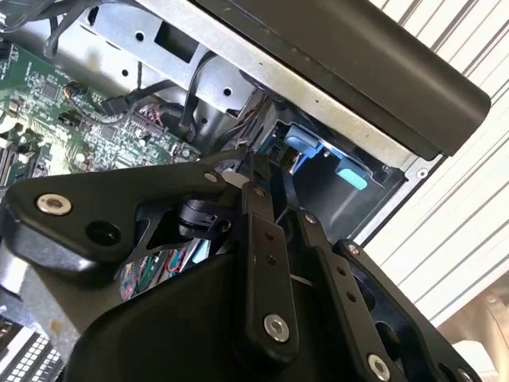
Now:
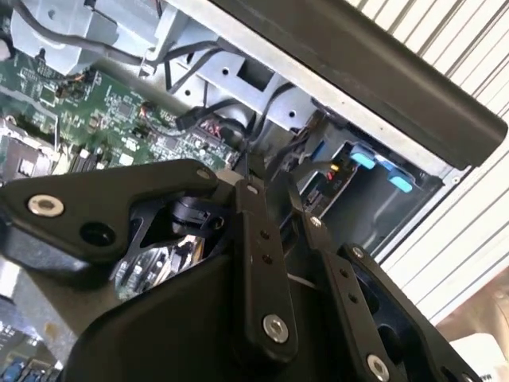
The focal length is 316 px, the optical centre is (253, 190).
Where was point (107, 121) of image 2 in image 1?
[31, 105]
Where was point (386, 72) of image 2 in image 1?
[319, 20]
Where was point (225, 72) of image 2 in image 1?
[139, 36]
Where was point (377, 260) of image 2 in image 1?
hidden
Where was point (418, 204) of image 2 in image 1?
[377, 205]
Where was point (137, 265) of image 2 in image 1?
hidden
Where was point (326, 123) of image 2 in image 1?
[270, 104]
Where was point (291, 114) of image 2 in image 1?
[226, 92]
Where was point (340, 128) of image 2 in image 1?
[282, 109]
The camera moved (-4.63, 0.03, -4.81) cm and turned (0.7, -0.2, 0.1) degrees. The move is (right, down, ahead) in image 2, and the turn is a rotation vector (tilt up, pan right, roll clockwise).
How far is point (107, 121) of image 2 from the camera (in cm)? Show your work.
In image 1: (31, 105)
Lens distortion: small
Corrected for the turn = (31, 105) rotated by (-0.7, 0.2, -0.1) degrees = (33, 110)
Disparity in x = 33 - 107 = -74 px
Pixels from centre = 33 - 253 = -220 px
Depth = (focal length × move right - pixels from centre × move ahead) / disparity = (316 × (-4.63) - (-220) × (-4.81)) / (-74) = (-1463.08 - 1058.2) / (-74) = -2521.28 / (-74) = 34.1 cm
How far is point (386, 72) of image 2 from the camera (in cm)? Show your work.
In image 1: (319, 20)
Lens distortion: small
Corrected for the turn = (319, 20) rotated by (-0.7, 0.2, -0.1) degrees = (319, 25)
Disparity in x = 319 - 386 = -67 px
Pixels from centre = 319 - 253 = 66 px
Depth = (focal length × move right - pixels from centre × move ahead) / disparity = (316 × (-4.63) - 66 × (-4.81)) / (-67) = (-1463.08 - (-317.46)) / (-67) = -1145.62 / (-67) = 17.1 cm
